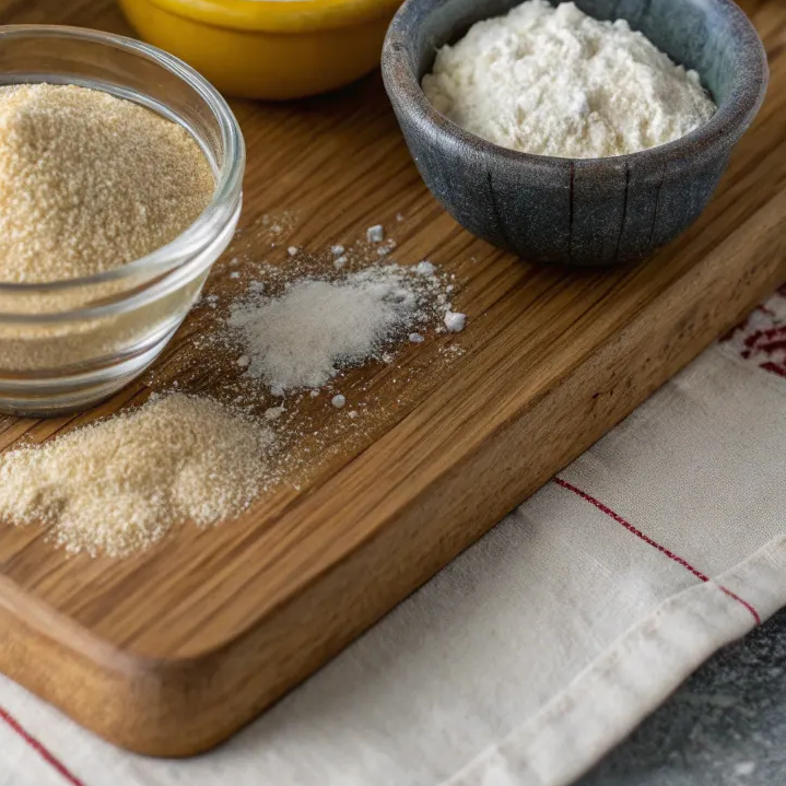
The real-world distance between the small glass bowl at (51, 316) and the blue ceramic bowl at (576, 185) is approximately 117 mm.
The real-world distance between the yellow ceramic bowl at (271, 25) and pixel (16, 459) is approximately 126 mm.
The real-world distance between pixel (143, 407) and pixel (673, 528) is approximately 115 mm.
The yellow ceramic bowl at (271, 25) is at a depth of 733 mm.
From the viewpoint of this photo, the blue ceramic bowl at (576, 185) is 673 mm away.
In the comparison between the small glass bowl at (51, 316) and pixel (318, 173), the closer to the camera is the small glass bowl at (51, 316).
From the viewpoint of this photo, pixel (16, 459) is 662 mm away.
